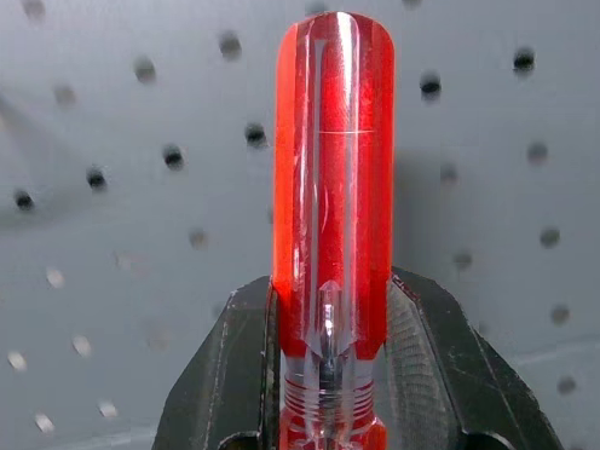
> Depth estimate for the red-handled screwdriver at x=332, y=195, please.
9 centimetres
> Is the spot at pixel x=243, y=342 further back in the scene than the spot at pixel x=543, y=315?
no
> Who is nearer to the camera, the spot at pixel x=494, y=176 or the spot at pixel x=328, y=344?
the spot at pixel x=328, y=344
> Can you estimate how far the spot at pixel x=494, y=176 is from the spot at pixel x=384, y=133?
6 centimetres
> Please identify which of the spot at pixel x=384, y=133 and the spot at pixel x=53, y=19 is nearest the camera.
the spot at pixel x=384, y=133
